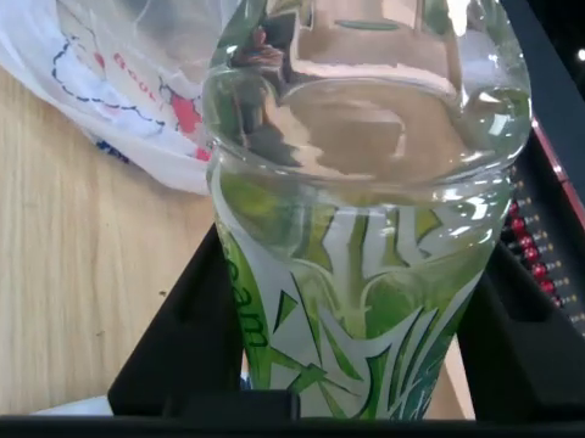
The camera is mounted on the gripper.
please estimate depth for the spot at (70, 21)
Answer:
346 mm
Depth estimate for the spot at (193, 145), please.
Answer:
328 mm
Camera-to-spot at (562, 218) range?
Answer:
2025 mm
